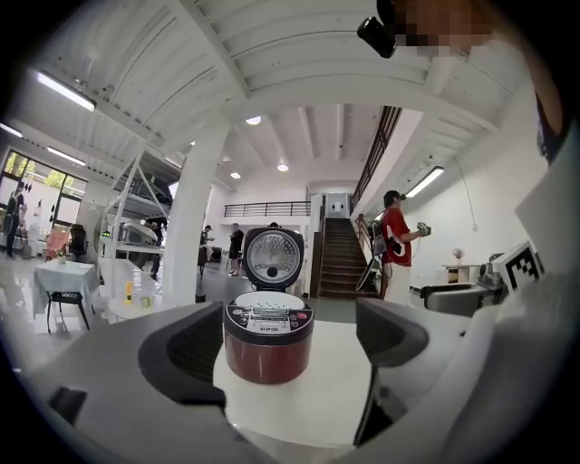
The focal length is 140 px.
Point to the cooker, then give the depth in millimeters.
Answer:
(269, 341), 212 millimeters

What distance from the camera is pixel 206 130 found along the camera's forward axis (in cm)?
113.5

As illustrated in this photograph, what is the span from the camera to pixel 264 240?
1.928 feet

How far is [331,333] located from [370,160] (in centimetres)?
413.1

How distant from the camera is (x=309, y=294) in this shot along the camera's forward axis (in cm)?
244.5

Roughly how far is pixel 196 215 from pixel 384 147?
11.267ft

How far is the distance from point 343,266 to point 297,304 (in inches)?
122.31

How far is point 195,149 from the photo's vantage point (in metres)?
1.103

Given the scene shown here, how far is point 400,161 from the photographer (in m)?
1.666

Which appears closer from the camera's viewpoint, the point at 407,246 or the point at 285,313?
the point at 285,313

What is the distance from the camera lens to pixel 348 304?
85.12 inches

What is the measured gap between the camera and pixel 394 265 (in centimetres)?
124.8

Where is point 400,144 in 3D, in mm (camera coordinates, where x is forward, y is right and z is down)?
(1470, 1611, -1283)

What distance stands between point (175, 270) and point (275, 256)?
971 millimetres

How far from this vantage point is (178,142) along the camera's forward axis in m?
1.484

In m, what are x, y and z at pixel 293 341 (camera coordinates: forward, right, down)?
(0.224, 0.005, 0.215)

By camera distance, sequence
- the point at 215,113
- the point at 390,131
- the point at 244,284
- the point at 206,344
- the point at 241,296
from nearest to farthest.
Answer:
the point at 206,344 < the point at 241,296 < the point at 215,113 < the point at 390,131 < the point at 244,284

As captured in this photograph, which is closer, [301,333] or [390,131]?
[301,333]
